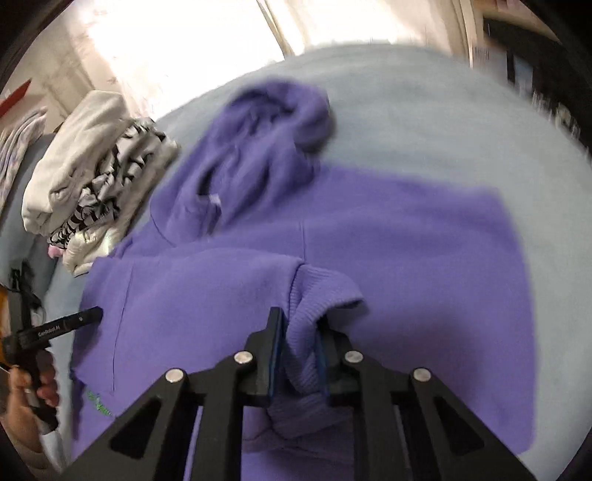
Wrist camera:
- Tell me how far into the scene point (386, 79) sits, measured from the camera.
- 294 millimeters
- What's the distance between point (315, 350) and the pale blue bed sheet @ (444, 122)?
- 287 millimeters
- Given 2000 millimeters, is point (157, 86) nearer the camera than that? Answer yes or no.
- yes
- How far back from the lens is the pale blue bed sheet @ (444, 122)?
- 199 millimeters
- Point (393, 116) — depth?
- 230 millimeters
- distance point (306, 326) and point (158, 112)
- 1394 millimeters
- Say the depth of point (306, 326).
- 100 millimeters
